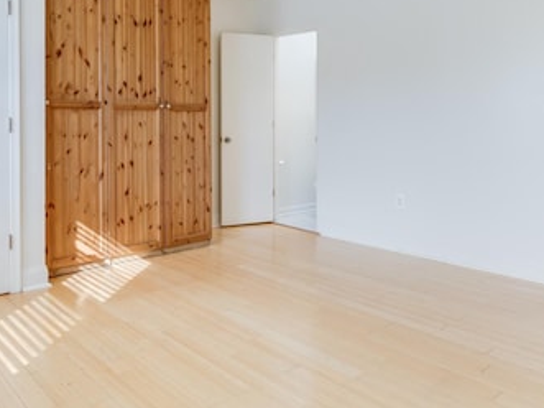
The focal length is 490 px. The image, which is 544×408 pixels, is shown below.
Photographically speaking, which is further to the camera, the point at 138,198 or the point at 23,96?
the point at 138,198

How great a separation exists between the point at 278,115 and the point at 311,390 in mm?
4163

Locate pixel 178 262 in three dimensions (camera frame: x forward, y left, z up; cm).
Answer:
(411, 79, -47)

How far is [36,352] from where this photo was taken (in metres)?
2.43

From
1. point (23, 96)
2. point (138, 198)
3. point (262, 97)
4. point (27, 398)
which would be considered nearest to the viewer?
point (27, 398)

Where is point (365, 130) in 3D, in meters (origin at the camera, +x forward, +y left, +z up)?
(4.71, -0.87, 0.71)

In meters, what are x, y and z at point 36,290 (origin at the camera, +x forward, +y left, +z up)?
(3.31, 1.62, -0.58)

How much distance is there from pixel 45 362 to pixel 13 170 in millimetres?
1406

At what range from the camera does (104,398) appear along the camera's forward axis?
2.07 m

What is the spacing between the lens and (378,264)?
420 cm

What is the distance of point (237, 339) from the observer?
2.68 meters

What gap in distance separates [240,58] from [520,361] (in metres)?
3.89

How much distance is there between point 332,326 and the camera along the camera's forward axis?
9.49ft

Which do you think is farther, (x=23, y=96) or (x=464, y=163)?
(x=464, y=163)

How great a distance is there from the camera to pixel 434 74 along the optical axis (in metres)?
4.19

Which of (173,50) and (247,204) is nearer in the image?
(173,50)

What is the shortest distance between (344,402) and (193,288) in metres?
1.58

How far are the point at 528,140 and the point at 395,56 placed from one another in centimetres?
132

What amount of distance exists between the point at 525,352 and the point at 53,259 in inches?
118

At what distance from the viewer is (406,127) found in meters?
4.42

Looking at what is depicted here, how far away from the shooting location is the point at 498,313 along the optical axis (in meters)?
3.20

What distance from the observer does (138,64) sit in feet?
12.8

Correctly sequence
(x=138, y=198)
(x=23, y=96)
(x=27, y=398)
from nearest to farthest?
(x=27, y=398) → (x=23, y=96) → (x=138, y=198)
